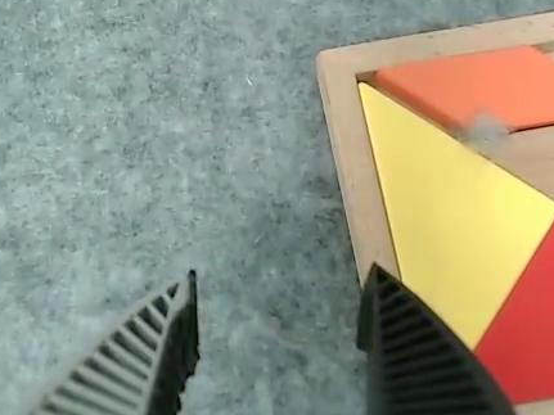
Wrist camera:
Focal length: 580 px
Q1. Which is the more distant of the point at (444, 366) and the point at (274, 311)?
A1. the point at (274, 311)

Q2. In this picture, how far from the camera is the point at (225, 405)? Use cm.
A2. 16.5cm

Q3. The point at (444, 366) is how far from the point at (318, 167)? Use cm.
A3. 9.4cm

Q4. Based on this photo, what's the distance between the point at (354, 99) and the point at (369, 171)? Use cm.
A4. 2.4cm

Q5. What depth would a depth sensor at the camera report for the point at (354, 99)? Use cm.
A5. 17.8cm

